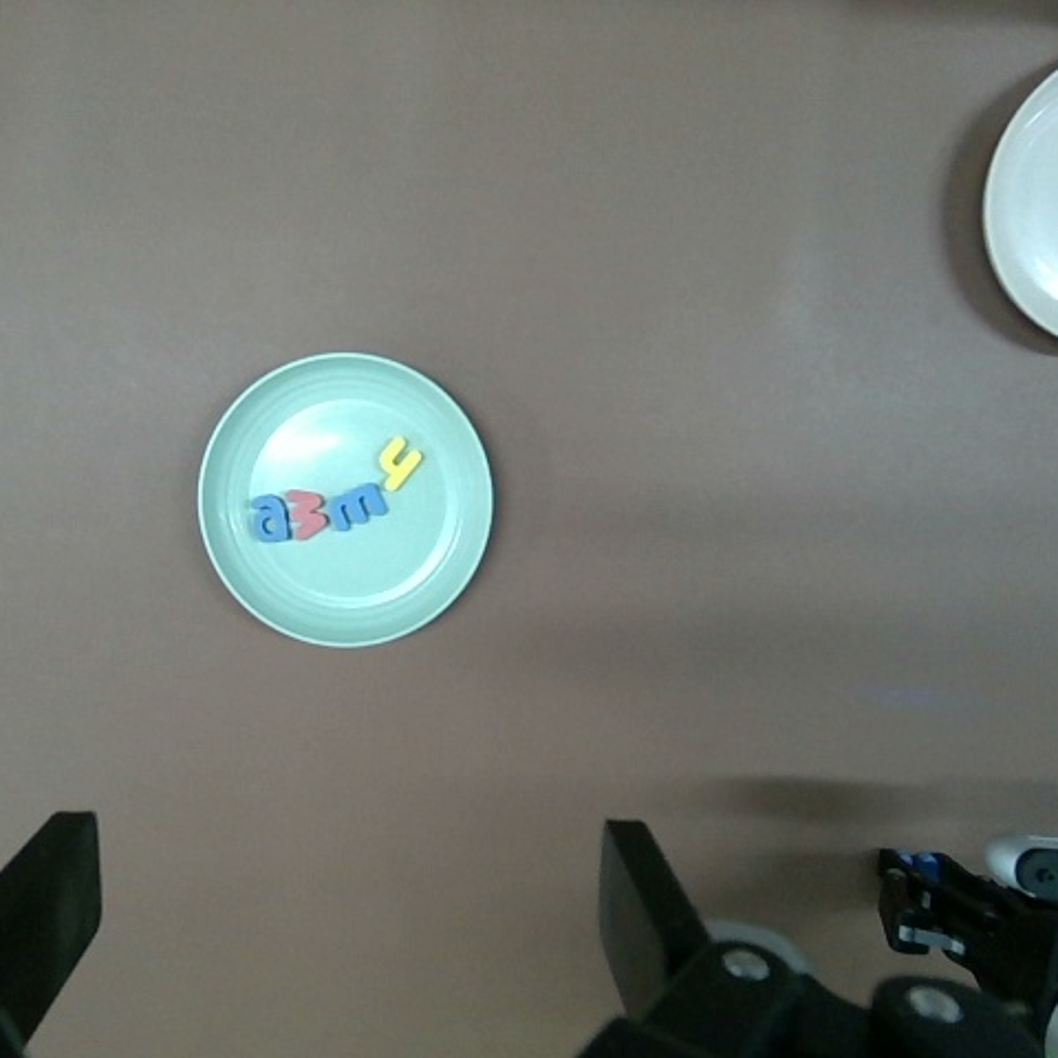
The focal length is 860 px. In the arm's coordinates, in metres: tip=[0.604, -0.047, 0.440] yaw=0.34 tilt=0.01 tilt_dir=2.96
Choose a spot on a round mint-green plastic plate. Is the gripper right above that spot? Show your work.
Round mint-green plastic plate: pixel (395, 552)
Where the gripper would land: (400, 576)
Error right in the image: about -0.003 m
Error up in the image: about 0.017 m
Image right, in the arm's axes = (cos(yaw), sin(yaw)) = (cos(0.34), sin(0.34)) = (0.943, 0.333)
Image up, in the arm's axes = (-sin(yaw), cos(yaw)) = (-0.333, 0.943)
Move = error right * image right + error up * image up = -0.003 * (0.943, 0.333) + 0.017 * (-0.333, 0.943) = (-0.008, 0.015) m
Goal = tip + move = (0.604, -0.047) + (-0.008, 0.015) = (0.596, -0.032) m
Distance to move = sqrt((-0.008)^2 + 0.015^2) = 0.017 m
Lined up (within 0.02 m)? 0.017 < 0.02, so yes
